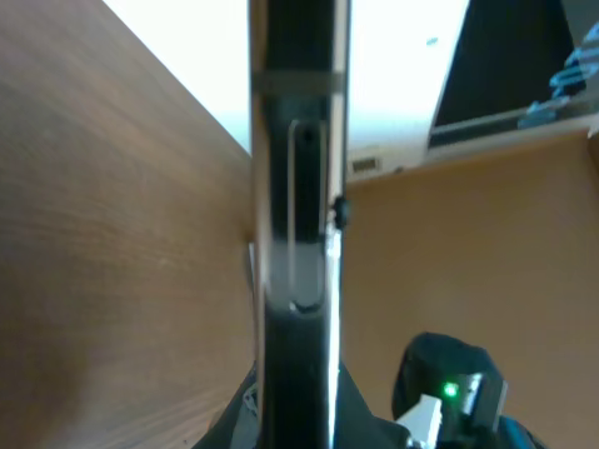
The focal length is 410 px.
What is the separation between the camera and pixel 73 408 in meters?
0.26

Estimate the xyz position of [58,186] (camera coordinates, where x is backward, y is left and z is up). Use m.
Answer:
(-0.287, 0.170, 0.026)

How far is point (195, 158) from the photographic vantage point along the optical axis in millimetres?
540

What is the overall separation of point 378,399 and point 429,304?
10.01 inches

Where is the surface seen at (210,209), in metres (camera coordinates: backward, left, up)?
(-0.554, 0.120, 0.020)

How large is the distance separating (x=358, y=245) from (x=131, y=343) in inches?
29.28

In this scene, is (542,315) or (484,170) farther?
(484,170)

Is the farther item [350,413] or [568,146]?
[568,146]

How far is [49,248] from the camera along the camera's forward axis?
0.882 ft

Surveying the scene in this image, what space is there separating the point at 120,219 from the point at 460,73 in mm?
619

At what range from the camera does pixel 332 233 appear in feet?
0.19

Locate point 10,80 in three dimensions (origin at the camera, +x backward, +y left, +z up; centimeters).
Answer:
(-26.5, 18.8, 9.4)

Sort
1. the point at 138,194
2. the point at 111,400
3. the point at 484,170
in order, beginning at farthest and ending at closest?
the point at 484,170 > the point at 138,194 > the point at 111,400

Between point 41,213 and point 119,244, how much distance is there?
0.08m

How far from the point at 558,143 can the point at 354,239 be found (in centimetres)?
53.8

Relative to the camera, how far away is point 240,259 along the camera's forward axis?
0.63m

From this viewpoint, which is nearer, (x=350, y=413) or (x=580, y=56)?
(x=350, y=413)

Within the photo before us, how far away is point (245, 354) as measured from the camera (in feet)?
1.88

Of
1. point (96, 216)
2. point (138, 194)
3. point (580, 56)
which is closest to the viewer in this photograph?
point (96, 216)

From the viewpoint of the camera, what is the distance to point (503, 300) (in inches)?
36.05

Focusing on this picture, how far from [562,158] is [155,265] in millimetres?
960

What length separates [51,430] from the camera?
0.795 feet

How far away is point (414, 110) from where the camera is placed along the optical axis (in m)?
0.72
